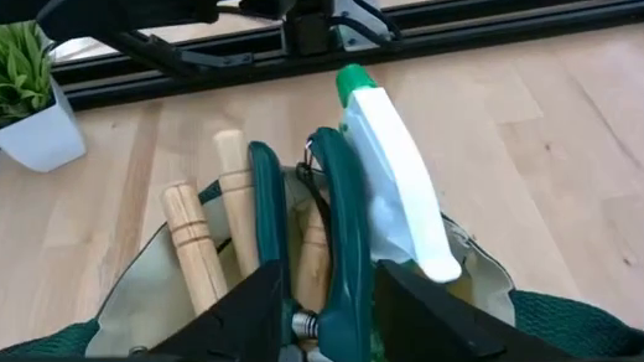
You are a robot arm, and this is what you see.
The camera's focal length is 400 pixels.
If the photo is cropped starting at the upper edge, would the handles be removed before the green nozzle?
no
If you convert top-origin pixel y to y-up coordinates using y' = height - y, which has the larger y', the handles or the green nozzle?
the green nozzle
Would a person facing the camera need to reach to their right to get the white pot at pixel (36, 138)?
yes
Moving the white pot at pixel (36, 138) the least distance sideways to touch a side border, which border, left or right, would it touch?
left
